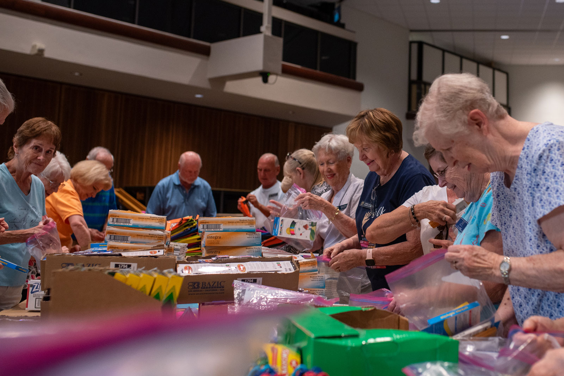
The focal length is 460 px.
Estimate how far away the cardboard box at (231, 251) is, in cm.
203.3
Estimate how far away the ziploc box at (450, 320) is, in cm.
118.6
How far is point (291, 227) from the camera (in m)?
2.529
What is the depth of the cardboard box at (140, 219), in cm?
193.1
